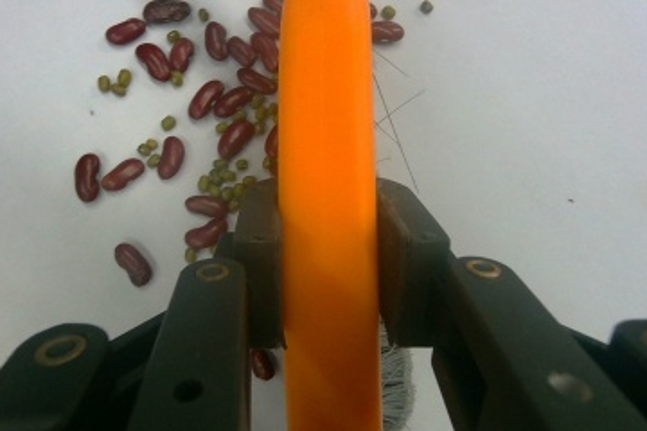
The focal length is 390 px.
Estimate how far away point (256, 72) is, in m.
0.147
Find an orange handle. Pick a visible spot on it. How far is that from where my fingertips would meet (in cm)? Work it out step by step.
Where the fingertips would meet: at (326, 245), depth ≈ 11.2 cm
Orange handle: at (327, 108), depth ≈ 7.4 cm
Ahead = object depth - fingertip depth = 7.4 - 11.2 = -3.8 cm
Right of the fingertips ≈ -0.3 cm
Down from the fingertips ≈ -2.9 cm
Total distance = √(ahead² + right² + down²) = √((-3.8)² + (-0.3)² + (-2.9)²) = 4.8 cm
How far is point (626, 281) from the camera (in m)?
0.160
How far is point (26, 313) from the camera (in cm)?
12.7
